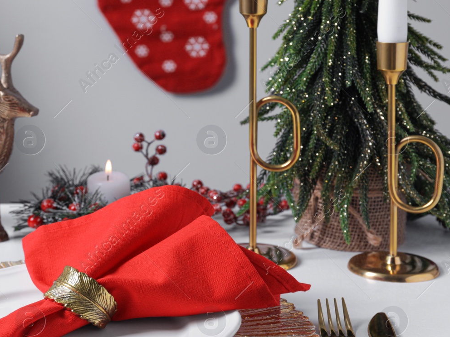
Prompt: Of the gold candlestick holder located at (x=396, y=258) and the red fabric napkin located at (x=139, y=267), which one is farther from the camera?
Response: the gold candlestick holder

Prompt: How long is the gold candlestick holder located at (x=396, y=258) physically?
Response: 19.0 cm

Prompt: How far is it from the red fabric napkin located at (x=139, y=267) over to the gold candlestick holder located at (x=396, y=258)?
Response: 25.5 cm

